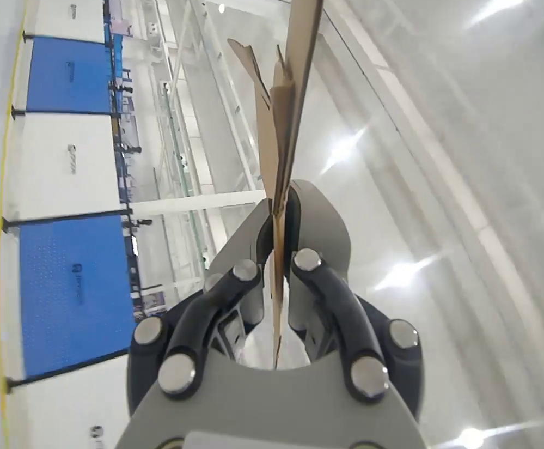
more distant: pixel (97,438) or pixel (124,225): pixel (124,225)
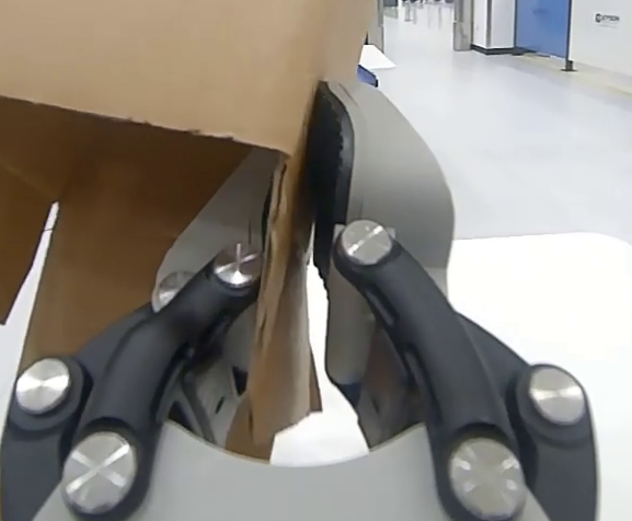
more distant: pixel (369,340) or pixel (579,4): pixel (579,4)
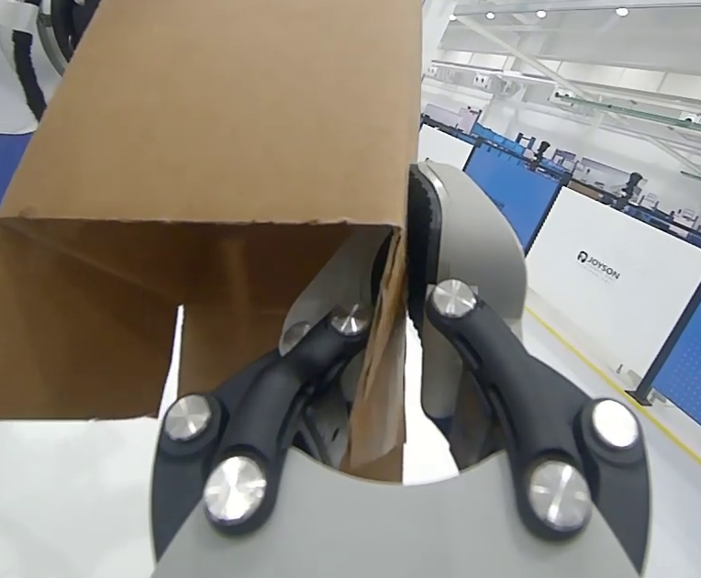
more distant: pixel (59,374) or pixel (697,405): pixel (697,405)
